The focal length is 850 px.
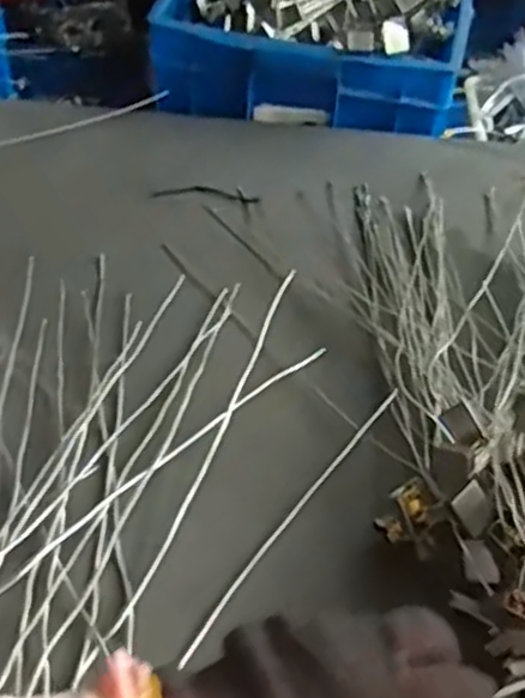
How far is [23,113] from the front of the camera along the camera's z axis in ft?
4.01

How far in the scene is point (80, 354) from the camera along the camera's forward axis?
0.79m

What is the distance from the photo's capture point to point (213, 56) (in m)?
1.18

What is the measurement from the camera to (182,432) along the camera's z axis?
2.357 ft

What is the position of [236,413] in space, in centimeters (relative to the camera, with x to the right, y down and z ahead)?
(-2.2, 5.5, 72.7)

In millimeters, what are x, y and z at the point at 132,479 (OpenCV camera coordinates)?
(-103, 103, 676)

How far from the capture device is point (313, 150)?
1.15 metres

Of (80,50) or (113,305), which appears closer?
(113,305)

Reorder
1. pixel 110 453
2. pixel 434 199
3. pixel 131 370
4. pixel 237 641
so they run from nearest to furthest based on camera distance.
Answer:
pixel 237 641, pixel 110 453, pixel 131 370, pixel 434 199

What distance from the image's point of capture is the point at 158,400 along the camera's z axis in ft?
2.47

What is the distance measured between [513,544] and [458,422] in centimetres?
11.7

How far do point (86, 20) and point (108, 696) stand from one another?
8.419 feet

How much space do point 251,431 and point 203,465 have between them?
0.183ft

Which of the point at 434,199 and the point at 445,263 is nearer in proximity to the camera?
the point at 445,263

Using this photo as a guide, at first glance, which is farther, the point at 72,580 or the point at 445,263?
the point at 445,263

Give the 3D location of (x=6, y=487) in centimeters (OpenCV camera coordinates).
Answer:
(-20.3, 11.0, 67.9)

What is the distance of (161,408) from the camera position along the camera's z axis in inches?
29.36

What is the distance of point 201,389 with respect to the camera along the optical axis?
0.77 m

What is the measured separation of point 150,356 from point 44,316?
127mm

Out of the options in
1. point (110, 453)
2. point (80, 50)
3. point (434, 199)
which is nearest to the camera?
point (110, 453)

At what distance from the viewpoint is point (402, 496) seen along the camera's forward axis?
2.009ft

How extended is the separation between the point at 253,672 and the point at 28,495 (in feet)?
1.07

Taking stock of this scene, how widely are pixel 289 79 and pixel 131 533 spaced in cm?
74.2
